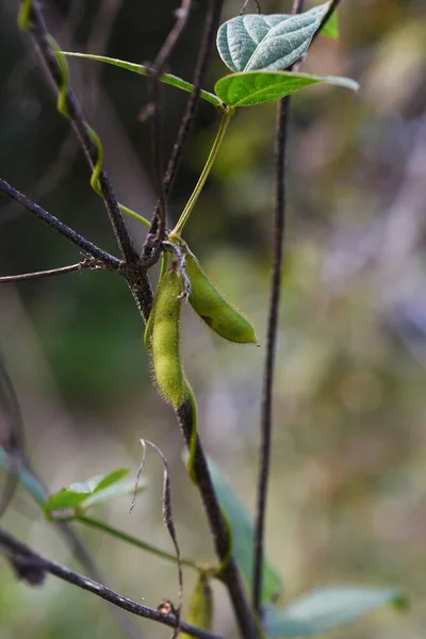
* **the green soybean pod at column 168, row 339 depth (from camera) (cm):** 20
* **the green heart-shaped leaf at column 269, row 86 range from camera (cm):** 20
* **camera depth of the small green leaf at column 146, row 72 (cm):** 19
* **longest side of the green soybean pod at column 168, row 339 (cm):** 3
